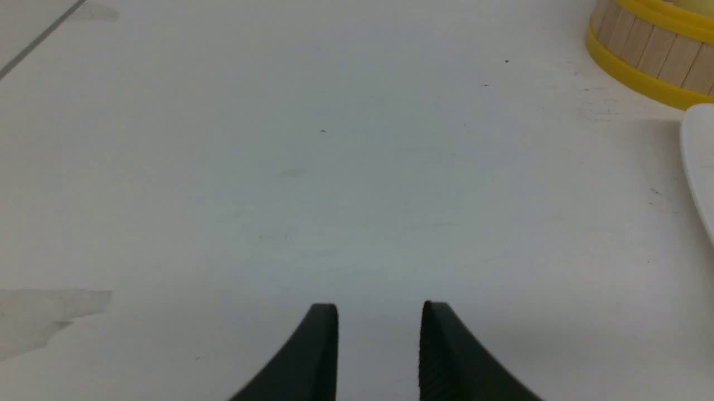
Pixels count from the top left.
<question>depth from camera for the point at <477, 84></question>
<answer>413 millimetres</answer>
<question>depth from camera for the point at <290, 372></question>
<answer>84 millimetres</answer>
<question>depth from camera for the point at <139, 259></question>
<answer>276 millimetres</answer>
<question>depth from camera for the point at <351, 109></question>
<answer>385 millimetres</answer>
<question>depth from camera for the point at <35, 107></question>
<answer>379 millimetres</answer>
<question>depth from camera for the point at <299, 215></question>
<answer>301 millimetres</answer>
